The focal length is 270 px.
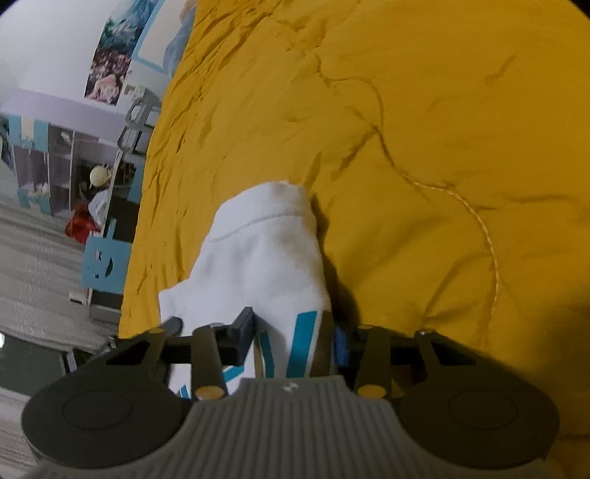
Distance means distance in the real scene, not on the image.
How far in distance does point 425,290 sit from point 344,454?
7.7 centimetres

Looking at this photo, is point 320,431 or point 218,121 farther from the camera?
point 218,121

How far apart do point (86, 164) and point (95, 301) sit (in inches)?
50.01

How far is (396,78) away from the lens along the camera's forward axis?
122mm

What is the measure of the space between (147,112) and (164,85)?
0.279 meters

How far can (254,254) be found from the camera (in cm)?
13.3

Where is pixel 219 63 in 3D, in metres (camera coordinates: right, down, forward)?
(-0.204, -0.521, 0.628)

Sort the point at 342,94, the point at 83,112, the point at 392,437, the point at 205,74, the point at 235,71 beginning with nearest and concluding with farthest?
1. the point at 392,437
2. the point at 342,94
3. the point at 235,71
4. the point at 205,74
5. the point at 83,112

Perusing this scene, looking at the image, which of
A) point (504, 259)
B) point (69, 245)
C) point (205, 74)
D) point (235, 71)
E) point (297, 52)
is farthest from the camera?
point (69, 245)

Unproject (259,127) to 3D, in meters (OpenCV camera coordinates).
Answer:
(-0.033, -0.120, 0.252)

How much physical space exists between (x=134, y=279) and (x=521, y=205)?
76.7cm

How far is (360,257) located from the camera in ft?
0.408

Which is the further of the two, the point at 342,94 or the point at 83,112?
the point at 83,112

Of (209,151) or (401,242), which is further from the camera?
(209,151)

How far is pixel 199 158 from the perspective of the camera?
16.87 inches

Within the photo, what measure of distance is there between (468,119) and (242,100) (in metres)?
0.318

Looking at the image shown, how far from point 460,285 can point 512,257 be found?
0.023 metres

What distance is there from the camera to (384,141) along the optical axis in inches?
4.99

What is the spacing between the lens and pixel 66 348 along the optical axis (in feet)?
5.535

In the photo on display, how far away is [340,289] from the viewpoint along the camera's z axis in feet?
0.416

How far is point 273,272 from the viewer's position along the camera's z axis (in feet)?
0.398

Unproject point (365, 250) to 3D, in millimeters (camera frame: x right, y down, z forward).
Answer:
(33, 0, 123)

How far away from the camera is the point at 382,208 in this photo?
119 mm
